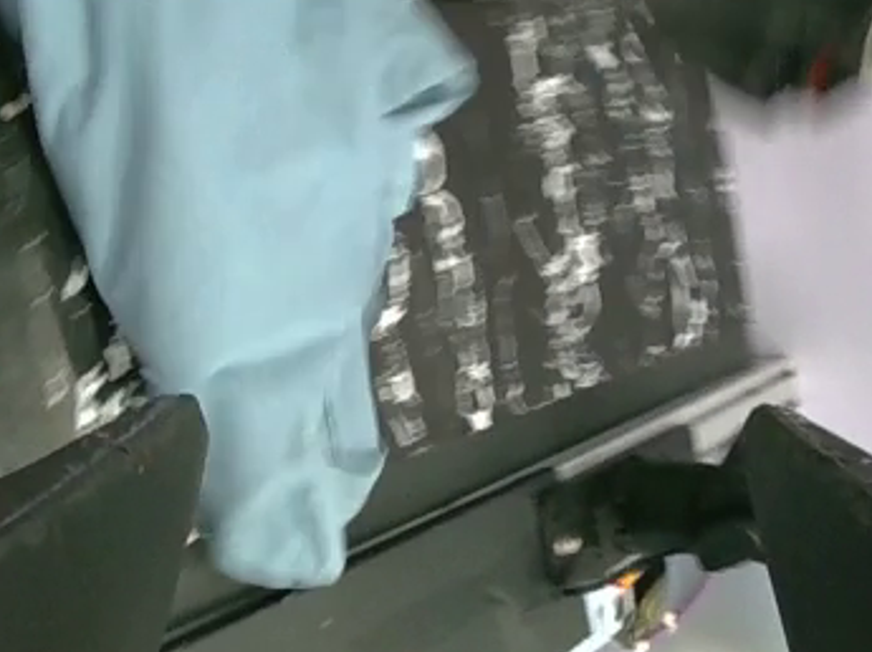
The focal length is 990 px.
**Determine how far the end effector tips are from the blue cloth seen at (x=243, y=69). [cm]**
34.0 cm.

